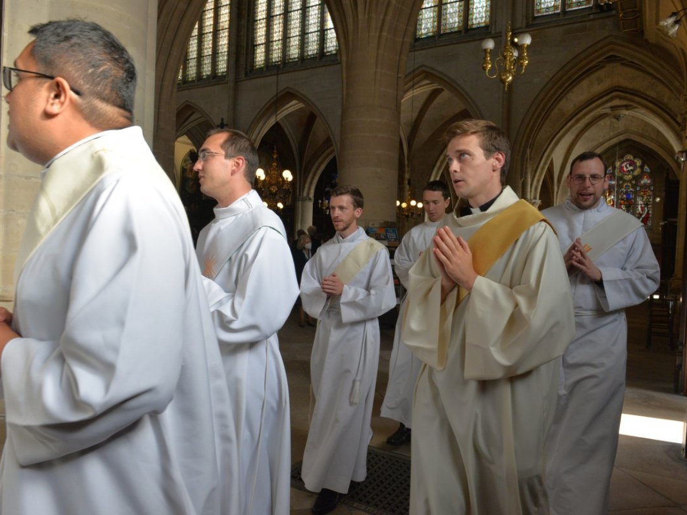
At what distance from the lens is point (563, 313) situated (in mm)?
2148

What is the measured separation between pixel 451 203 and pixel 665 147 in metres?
10.5

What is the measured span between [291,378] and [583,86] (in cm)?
1553

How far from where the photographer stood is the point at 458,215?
258 cm

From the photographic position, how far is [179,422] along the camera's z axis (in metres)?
1.17

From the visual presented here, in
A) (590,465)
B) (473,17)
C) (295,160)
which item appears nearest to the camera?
(590,465)

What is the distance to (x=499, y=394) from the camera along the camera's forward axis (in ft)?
7.30

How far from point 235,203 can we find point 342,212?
131cm

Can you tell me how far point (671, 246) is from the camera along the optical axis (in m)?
21.4

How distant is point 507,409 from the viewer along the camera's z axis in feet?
7.20

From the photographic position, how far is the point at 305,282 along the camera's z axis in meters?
3.88

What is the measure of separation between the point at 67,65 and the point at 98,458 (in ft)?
2.33

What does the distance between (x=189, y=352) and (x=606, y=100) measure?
20.5 m

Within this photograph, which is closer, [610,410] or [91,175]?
[91,175]

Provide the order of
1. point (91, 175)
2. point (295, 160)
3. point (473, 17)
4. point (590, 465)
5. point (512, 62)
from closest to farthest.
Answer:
1. point (91, 175)
2. point (590, 465)
3. point (512, 62)
4. point (473, 17)
5. point (295, 160)

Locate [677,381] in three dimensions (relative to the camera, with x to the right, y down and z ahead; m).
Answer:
(3.70, 1.38, 6.62)

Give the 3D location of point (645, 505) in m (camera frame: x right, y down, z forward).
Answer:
(1.77, 1.45, 3.49)

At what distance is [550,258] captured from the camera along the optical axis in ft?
7.19

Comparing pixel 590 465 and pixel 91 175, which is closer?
pixel 91 175

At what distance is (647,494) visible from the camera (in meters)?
3.66

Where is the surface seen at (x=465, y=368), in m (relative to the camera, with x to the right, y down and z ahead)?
(0.45, 0.41, 2.20)

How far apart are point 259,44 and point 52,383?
21718 mm
